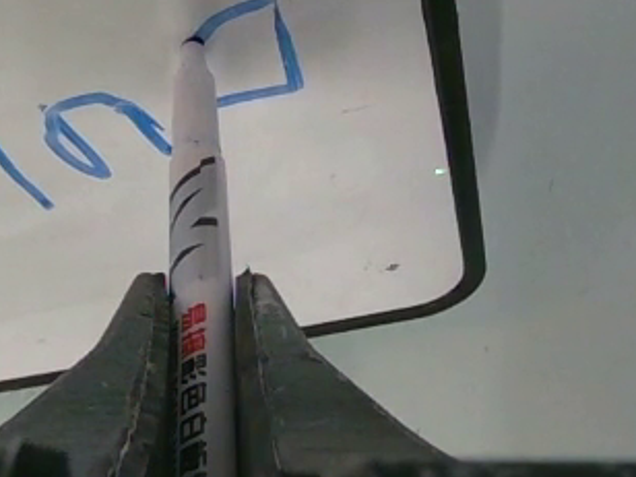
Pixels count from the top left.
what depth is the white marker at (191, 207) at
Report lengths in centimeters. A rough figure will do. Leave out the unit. 14
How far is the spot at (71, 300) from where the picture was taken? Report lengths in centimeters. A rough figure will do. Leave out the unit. 23
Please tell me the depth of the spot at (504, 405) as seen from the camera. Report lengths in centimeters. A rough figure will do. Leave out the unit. 28
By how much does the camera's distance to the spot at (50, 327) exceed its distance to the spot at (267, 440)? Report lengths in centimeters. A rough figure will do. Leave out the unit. 17
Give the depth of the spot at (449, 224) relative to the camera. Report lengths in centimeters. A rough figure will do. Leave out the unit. 22
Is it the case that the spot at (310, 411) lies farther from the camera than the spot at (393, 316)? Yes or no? No
